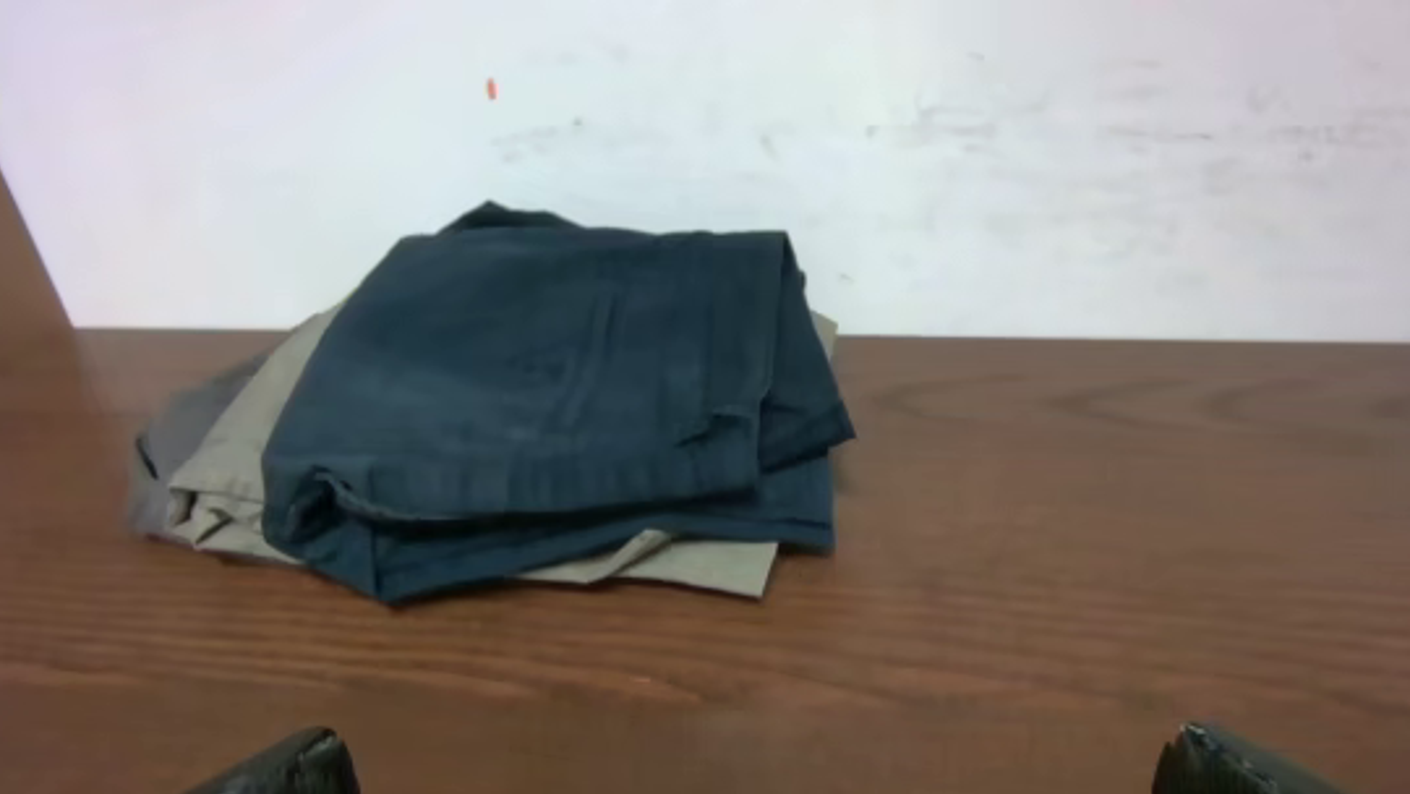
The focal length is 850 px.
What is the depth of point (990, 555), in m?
0.40
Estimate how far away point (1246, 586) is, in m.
0.38
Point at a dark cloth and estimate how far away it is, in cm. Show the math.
Position in the image: (565, 393)
Opposite edges: (280, 422), (824, 355)
Apparent size = √((824 − 280)² + (422 − 355)²) = 548 px
True size ≈ 25.6 cm
Depth = focal length × true size ÷ apparent size = 850 × 25.6 ÷ 548 = 39.7 cm
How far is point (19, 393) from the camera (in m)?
0.55
